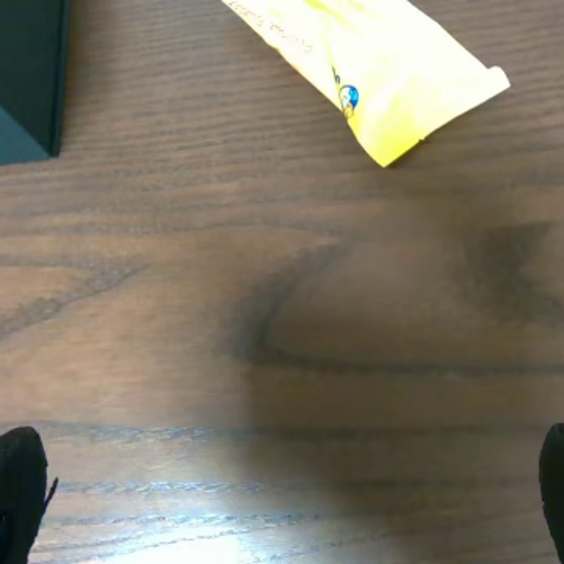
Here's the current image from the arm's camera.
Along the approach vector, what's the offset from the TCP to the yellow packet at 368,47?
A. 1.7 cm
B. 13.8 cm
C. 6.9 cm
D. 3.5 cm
B.
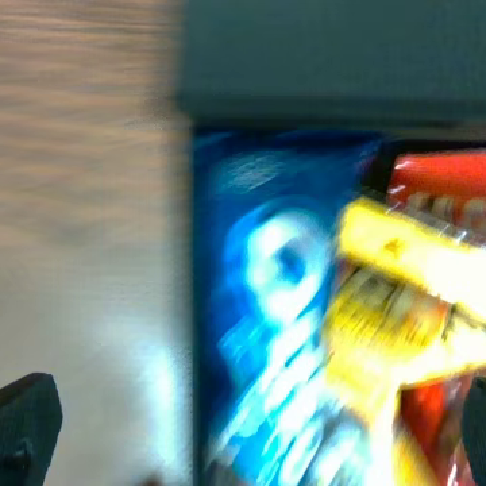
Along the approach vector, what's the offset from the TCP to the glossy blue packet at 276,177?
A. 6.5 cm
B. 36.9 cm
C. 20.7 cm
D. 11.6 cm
A.
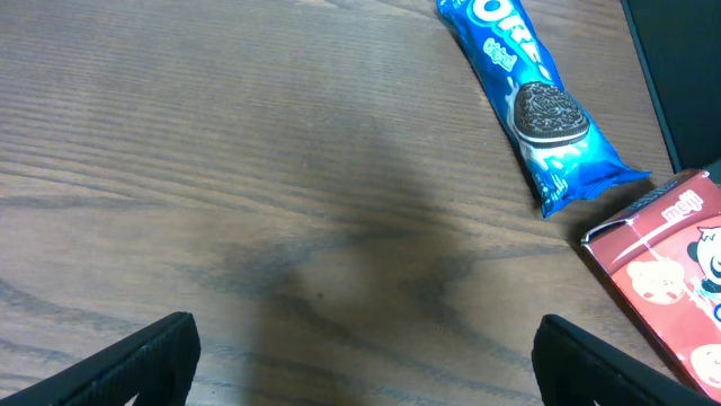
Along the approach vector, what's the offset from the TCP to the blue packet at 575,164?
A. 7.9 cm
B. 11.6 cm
B.
